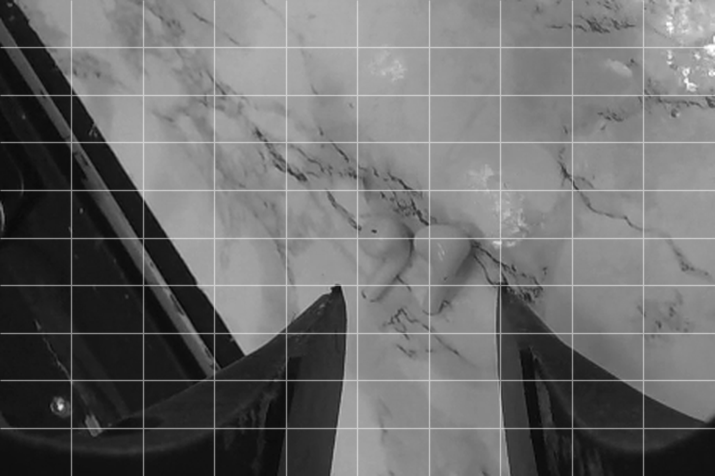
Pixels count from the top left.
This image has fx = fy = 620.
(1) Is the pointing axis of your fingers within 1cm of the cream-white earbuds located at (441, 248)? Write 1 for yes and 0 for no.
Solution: 0
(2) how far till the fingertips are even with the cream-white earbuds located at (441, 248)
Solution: 4.1cm
